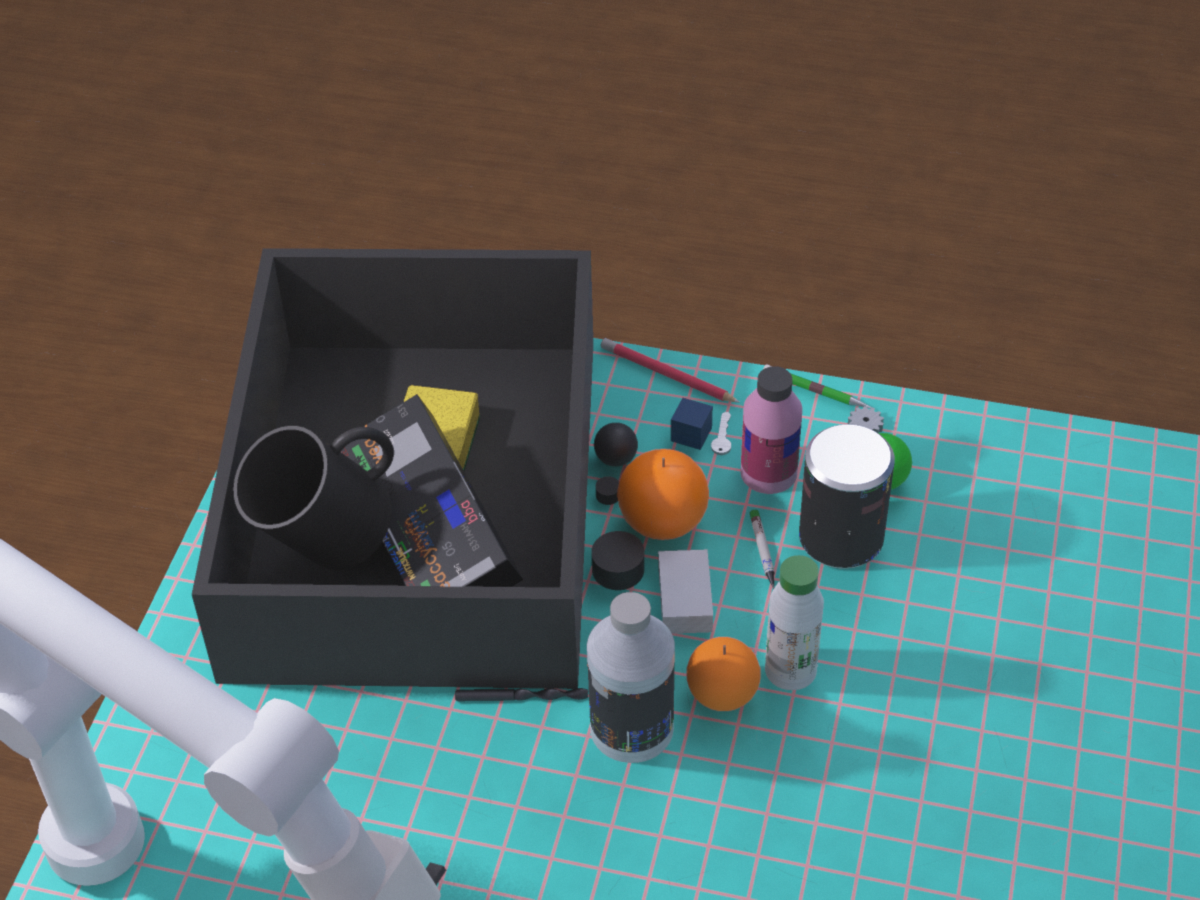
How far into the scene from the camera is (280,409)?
6.197ft

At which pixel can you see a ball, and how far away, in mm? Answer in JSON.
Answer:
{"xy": [615, 444], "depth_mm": 1809}

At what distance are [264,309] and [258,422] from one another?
10.3 cm

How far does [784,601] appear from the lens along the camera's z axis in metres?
1.598

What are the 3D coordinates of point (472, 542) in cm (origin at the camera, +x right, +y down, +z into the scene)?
(-10.5, 7.6, 167.8)

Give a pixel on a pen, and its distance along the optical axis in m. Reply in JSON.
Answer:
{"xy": [667, 370], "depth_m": 1.904}

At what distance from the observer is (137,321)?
9.559 ft

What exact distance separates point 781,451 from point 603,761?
1.068ft

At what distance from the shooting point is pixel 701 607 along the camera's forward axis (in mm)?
1700

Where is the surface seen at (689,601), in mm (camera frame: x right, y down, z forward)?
(75, 127, 1705)

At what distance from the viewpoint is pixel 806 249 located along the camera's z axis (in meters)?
2.988

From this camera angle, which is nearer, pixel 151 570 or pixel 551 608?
pixel 551 608

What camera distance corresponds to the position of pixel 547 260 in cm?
184.9

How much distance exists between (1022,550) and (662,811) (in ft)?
1.340

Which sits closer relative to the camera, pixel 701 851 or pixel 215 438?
pixel 701 851

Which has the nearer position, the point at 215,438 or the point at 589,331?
the point at 589,331

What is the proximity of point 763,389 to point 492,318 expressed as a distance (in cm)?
30.3

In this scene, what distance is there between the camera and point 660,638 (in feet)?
5.092

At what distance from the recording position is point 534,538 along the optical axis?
5.839 ft
